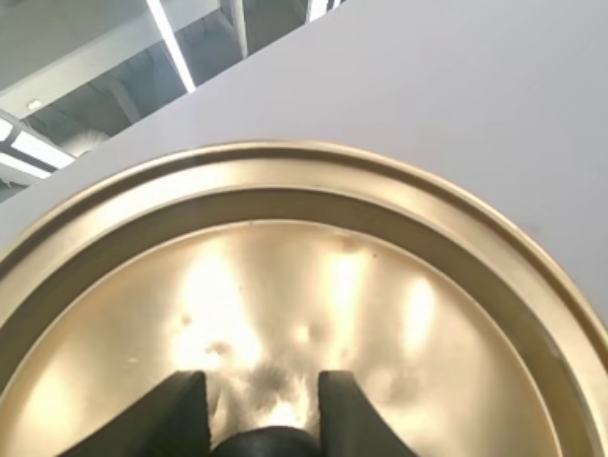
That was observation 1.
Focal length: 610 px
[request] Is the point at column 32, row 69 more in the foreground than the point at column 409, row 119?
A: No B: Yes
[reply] A
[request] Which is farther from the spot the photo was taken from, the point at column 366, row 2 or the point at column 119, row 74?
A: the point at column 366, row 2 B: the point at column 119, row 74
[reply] B
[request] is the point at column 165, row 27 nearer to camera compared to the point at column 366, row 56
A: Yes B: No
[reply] B
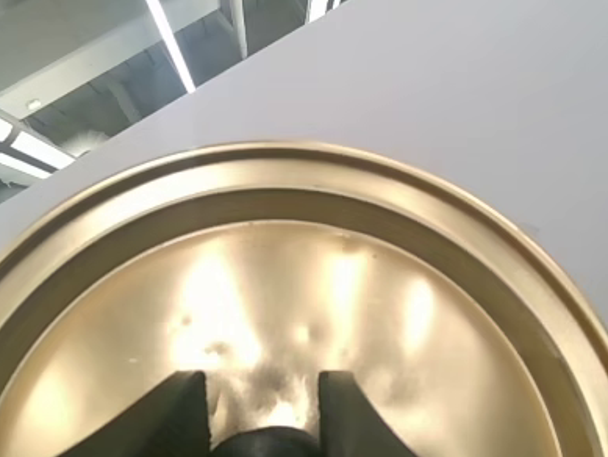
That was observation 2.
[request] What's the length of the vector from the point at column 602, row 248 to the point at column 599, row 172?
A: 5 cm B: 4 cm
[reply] B
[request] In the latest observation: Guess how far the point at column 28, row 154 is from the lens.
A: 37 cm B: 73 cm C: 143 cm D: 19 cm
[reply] C
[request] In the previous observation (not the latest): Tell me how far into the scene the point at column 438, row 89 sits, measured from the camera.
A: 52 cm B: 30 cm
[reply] B
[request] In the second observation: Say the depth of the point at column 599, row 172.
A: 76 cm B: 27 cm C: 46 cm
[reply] B
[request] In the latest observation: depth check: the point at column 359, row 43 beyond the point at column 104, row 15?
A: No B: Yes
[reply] A
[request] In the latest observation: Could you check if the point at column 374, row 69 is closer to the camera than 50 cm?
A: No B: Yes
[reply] B
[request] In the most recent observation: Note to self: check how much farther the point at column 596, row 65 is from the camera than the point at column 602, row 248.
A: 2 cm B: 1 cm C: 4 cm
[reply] C
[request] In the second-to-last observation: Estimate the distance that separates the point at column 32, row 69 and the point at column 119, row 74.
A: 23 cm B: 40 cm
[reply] B
